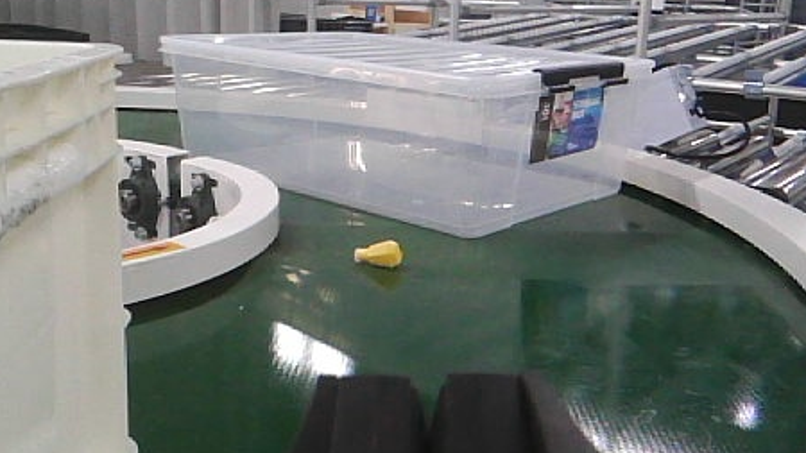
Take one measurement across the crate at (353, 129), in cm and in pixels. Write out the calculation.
Physical size ≈ 60.0 cm
Edges: (180, 113), (613, 153)
Size in the image = √((613 − 180)² + (153 − 113)²) = 435 px
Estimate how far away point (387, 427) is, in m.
0.104
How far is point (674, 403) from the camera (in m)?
0.584
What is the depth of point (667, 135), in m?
1.726
